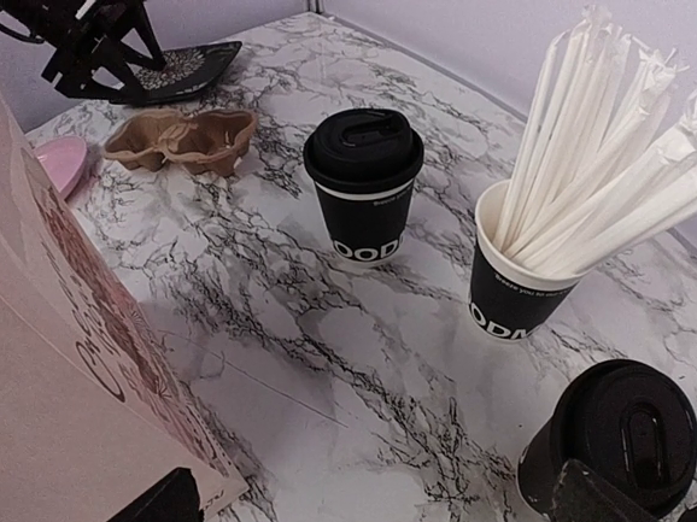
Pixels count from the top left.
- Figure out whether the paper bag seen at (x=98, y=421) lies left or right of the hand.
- left
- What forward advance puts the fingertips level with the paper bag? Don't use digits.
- two centimetres
